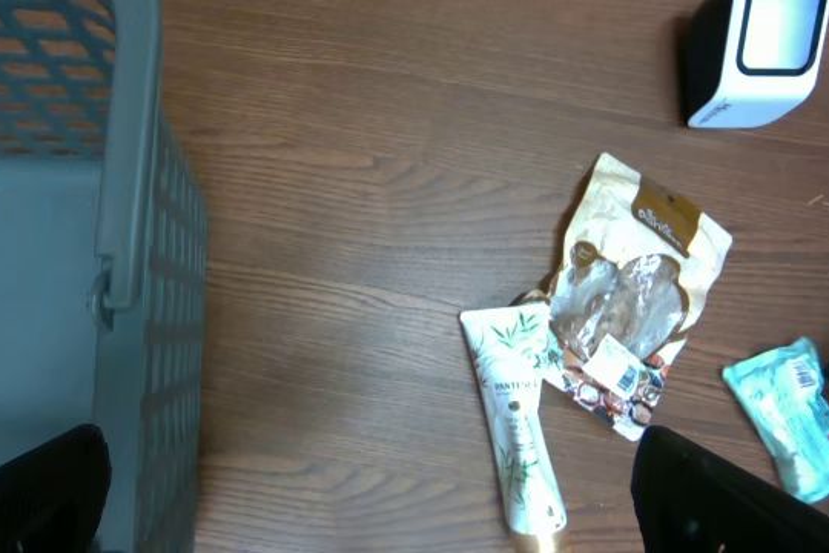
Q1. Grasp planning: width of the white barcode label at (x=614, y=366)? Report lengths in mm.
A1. ~46mm.

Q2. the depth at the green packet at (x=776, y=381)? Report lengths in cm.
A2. ~46cm.

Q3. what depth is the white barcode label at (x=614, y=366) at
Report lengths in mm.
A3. ~436mm.

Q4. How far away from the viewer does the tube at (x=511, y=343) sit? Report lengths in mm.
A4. ~433mm.

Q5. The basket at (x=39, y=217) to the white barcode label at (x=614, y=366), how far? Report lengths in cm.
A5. ~53cm.

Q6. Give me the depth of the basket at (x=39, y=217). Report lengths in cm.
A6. ~44cm.

